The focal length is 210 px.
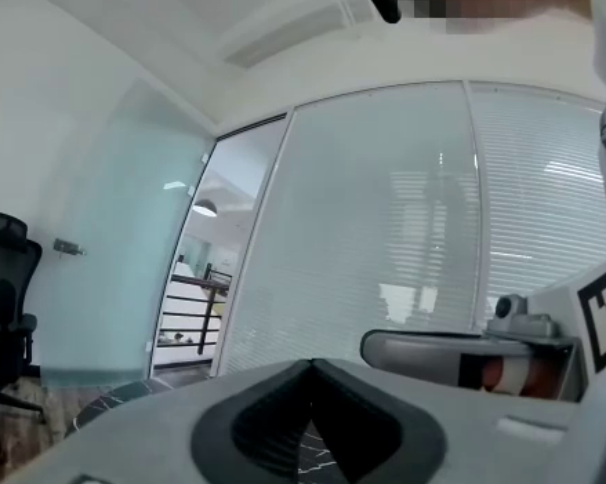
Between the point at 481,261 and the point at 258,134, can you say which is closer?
the point at 481,261

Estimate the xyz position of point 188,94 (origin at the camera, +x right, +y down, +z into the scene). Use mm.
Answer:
(-1057, -1382, 1610)

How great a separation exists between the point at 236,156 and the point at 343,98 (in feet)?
4.121

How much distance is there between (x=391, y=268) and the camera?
75.7cm

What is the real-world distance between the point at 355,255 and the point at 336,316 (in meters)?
0.264

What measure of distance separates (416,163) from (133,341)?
228.2 centimetres

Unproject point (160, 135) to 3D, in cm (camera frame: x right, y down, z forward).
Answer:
(-114.9, -88.1, 144.1)

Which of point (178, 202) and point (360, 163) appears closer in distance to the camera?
point (360, 163)

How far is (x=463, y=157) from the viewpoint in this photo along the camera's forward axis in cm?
73.8

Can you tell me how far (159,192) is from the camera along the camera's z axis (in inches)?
59.25

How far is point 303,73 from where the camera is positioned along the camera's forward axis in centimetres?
151.3

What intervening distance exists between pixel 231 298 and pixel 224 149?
160.3 cm

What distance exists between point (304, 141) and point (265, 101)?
774 mm

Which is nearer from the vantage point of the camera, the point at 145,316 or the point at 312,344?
the point at 312,344

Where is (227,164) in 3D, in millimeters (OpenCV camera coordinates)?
(-834, -859, 2192)

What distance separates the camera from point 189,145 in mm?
1668

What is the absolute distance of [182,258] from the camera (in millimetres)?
2136

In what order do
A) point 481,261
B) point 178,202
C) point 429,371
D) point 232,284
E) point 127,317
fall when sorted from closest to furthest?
1. point 429,371
2. point 481,261
3. point 232,284
4. point 127,317
5. point 178,202

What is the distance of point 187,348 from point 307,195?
2166 mm

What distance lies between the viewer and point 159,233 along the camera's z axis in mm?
1538

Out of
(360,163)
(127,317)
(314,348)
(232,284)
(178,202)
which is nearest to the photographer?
(314,348)

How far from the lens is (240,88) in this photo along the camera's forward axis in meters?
2.001

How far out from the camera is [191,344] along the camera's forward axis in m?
1.981
